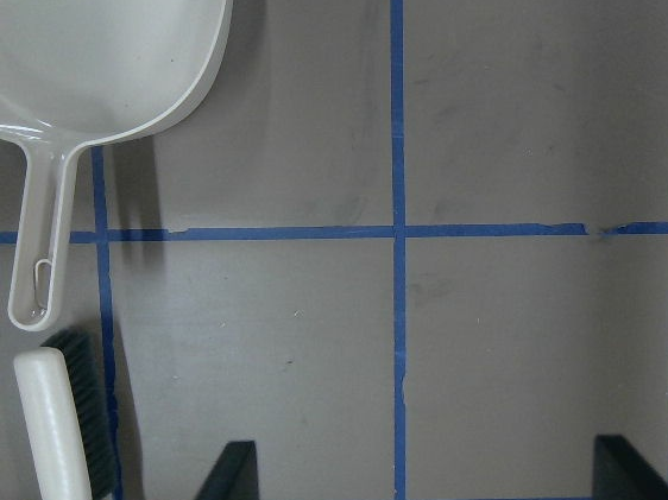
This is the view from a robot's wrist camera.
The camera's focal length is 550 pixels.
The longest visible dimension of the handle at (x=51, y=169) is 12.6 cm.
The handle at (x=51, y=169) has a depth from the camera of 37.9 cm.
